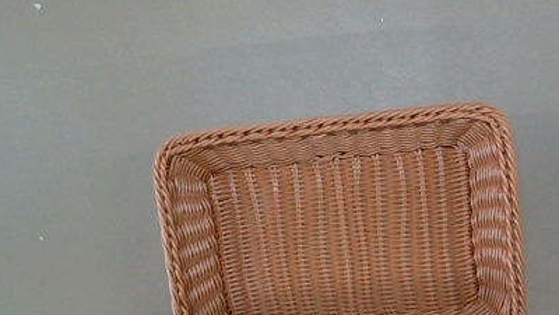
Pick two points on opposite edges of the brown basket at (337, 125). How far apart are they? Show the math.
Real size ~ 33.4 cm
Opposite edges: (165, 259), (520, 224)
Size in pixels = sqrt((520 - 165)**2 + (259 - 224)**2) = 357 px
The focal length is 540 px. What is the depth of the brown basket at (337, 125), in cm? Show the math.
Depth = focal length * real size / size in pixels = 540 * 33.4 / 357 = 50.5 cm
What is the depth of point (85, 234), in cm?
58.8
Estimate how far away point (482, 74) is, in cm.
55.8
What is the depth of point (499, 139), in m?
0.493
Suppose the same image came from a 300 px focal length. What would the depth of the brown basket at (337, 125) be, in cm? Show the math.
Depth = focal length * real size / size in pixels = 300 * 33.4 / 357 = 28.1 cm
